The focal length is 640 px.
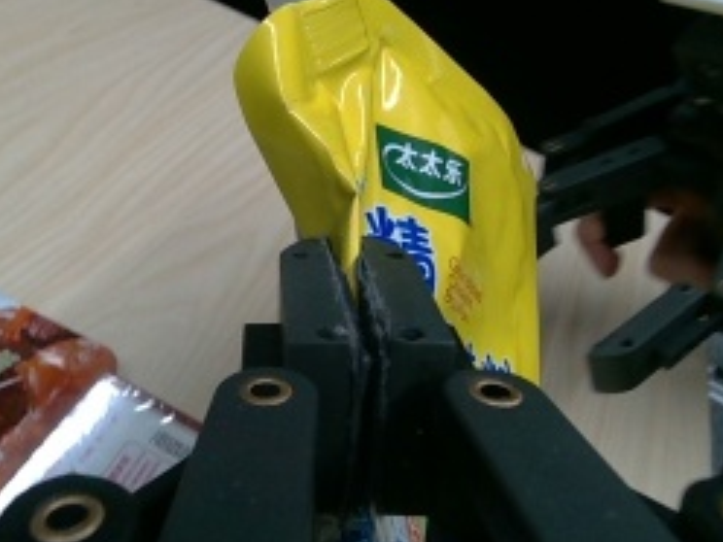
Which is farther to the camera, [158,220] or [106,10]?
[106,10]

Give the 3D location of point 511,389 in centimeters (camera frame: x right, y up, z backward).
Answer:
(1.7, -1.3, -7.5)

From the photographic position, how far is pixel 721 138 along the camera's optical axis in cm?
23.3

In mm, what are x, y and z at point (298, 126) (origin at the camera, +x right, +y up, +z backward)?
(-11, 26, -111)

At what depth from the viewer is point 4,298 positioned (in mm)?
236

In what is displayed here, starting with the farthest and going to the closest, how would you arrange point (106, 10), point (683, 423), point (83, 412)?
point (106, 10), point (683, 423), point (83, 412)

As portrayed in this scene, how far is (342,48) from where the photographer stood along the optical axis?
0.123 metres

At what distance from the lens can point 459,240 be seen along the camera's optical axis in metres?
0.133

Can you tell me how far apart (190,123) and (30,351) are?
185 mm

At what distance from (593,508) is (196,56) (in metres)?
0.419

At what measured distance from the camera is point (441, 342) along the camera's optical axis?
8.0 centimetres

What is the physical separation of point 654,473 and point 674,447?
0.023 meters

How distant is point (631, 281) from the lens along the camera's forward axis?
38.8cm

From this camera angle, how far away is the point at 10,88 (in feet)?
1.096

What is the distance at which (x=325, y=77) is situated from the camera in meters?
0.119

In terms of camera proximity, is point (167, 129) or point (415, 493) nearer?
point (415, 493)

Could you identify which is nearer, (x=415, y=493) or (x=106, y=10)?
(x=415, y=493)

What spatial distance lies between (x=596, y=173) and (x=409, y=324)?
0.195 meters

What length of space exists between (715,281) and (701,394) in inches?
5.79

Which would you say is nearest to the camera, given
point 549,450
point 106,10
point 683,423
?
point 549,450

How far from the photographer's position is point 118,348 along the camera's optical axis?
244 millimetres

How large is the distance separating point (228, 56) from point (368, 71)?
0.337m

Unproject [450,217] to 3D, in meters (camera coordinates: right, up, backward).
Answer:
(0.018, 0.011, -0.132)
